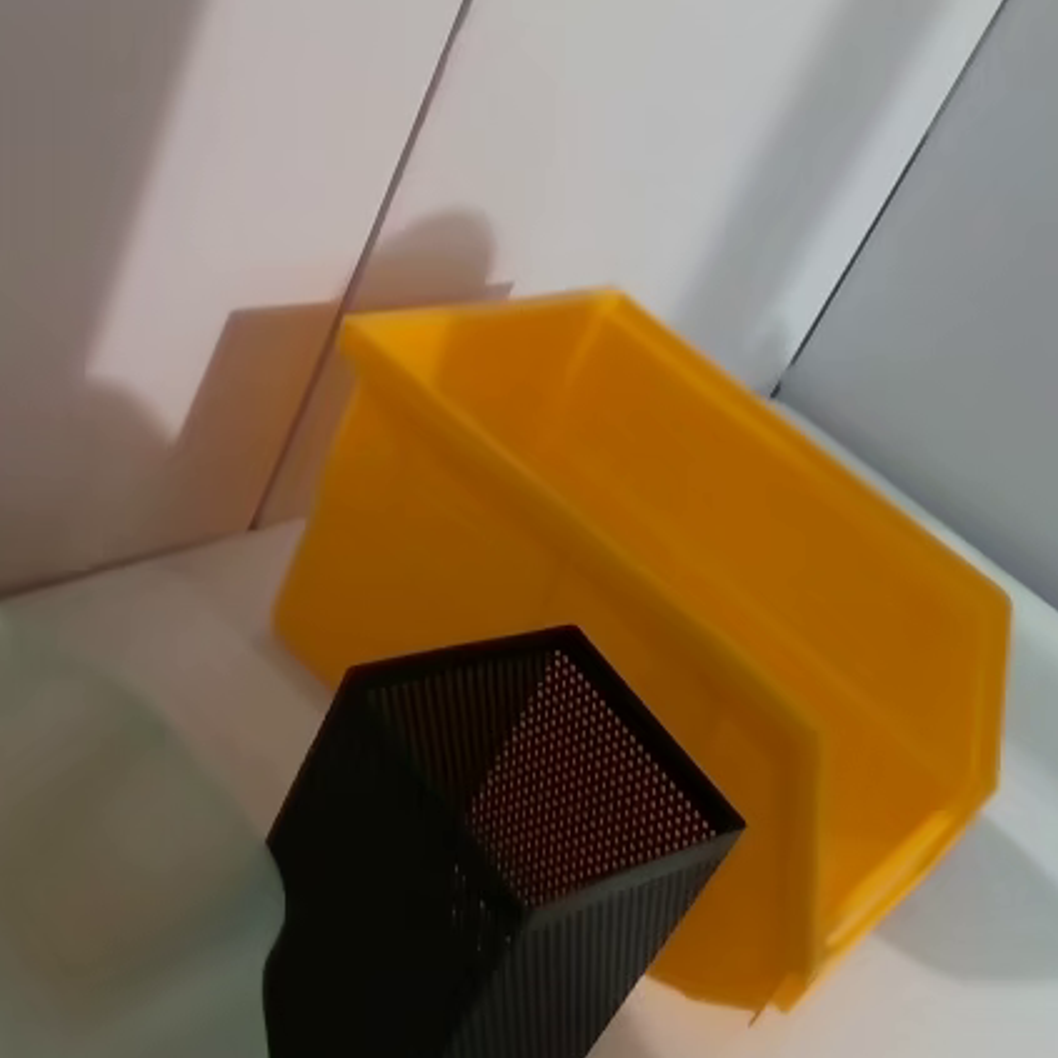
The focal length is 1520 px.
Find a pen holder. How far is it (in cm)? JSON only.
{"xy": [488, 906], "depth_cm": 31.2}
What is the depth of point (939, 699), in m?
0.505
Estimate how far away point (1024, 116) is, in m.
0.771
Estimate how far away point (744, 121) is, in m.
0.621
